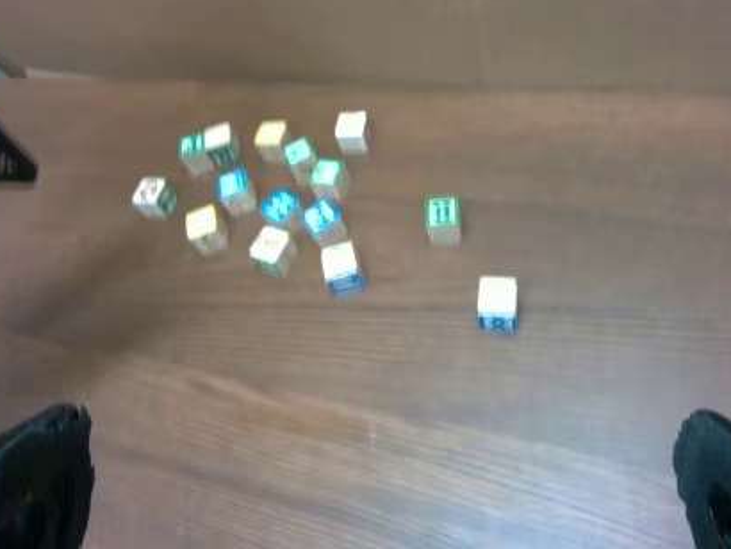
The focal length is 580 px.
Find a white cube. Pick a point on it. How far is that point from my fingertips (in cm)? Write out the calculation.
Where the fingertips would meet: at (398, 438), depth ≈ 9.5 cm
White cube: at (498, 287), depth ≈ 46.3 cm
Forward = object depth - fingertip depth = 46.3 - 9.5 = 36.8 cm
Right of the fingertips ≈ 7.9 cm
Down from the fingertips ≈ 1.5 cm
Total distance = √(forward² + right² + down²) = √(36.8² + 7.9² + 1.5²) = 37.7 cm
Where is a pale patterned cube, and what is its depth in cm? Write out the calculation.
Location: (271, 248)
Edge pixels: (263, 272), (284, 230)
Size in the image = √((284 - 263)² + (272 - 230)²) = 47 px
Physical size ≈ 4.3 cm
Distance from the camera = focal length × physical size / size in the image = 580 × 4.3 / 47 = 53.1 cm
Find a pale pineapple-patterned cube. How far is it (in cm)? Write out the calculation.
Location: (204, 221)
Edge pixels: (199, 209), (213, 252)
Size in the image = √((213 - 199)² + (252 - 209)²) = 45 px
Physical size ≈ 4.4 cm
Distance from the camera = focal length × physical size / size in the image = 580 × 4.4 / 45 = 56.7 cm
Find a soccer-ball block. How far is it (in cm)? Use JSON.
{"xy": [236, 189], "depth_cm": 58.8}
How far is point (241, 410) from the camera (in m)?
0.480
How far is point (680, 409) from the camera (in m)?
0.410
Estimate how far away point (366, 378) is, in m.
0.474
